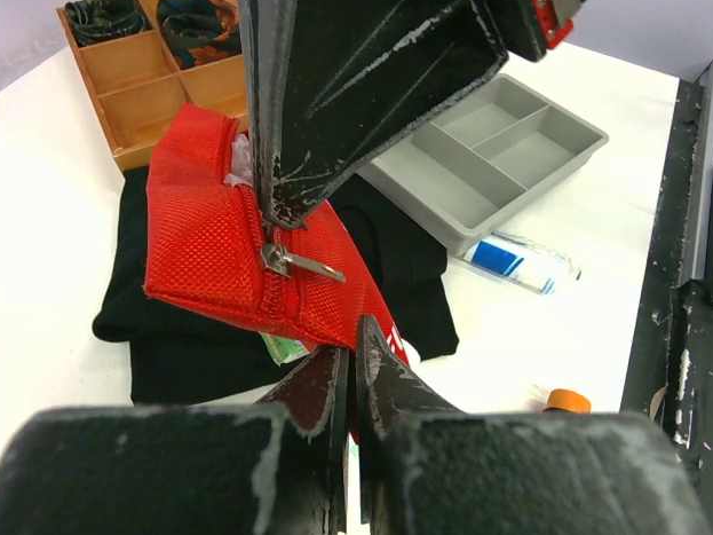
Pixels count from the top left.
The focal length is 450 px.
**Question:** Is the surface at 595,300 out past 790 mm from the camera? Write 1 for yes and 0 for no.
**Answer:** 0

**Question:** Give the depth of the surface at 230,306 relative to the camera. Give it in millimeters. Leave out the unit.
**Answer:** 110

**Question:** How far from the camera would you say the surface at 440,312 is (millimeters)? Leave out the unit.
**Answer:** 364

